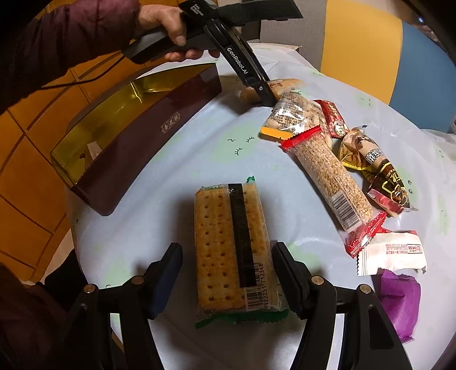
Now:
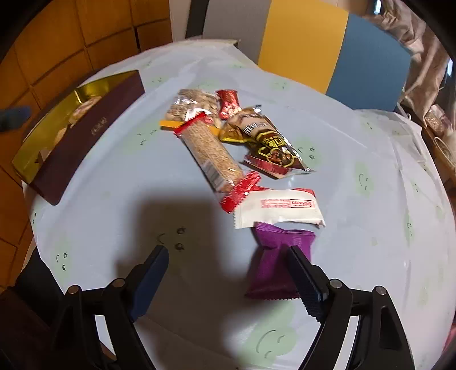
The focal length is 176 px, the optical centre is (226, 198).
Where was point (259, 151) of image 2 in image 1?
[383, 185]
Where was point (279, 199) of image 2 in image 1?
[400, 244]
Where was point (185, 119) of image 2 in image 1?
[295, 130]
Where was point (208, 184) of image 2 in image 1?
[331, 219]
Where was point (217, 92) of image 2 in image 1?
[316, 102]
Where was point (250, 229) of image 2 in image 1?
[371, 275]
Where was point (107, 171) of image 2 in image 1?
[189, 184]
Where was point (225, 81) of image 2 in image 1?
[315, 90]
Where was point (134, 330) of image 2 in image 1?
on the gripper
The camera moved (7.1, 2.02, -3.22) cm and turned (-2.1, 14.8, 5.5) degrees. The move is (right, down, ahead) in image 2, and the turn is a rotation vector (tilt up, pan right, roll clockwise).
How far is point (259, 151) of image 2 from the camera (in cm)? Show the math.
Same point in image 1: (383, 185)
Lens distortion: too large to triangulate
Estimated depth ≈ 17.2 cm
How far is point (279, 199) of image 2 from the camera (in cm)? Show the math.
Same point in image 1: (400, 244)
Lens distortion: too large to triangulate
Estimated depth ≈ 15.4 cm
